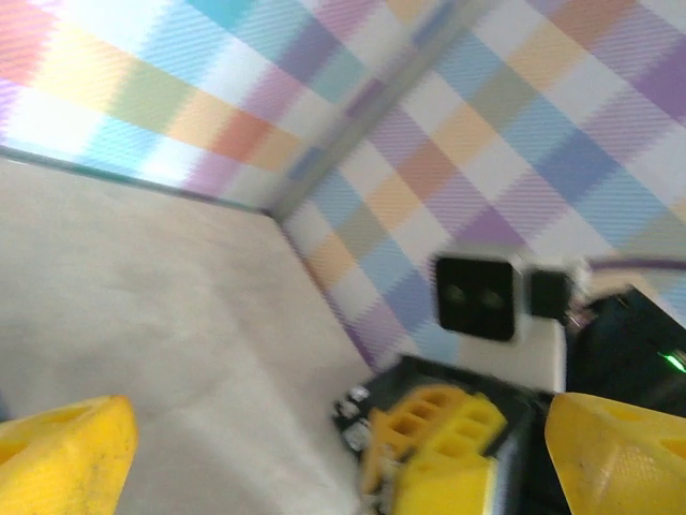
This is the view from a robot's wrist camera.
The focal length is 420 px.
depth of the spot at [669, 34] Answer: The depth is 24.1 inches.
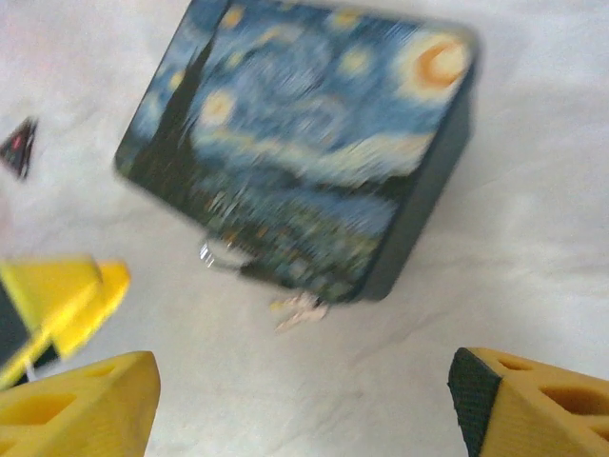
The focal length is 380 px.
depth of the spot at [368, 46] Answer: The depth is 6.6 inches.
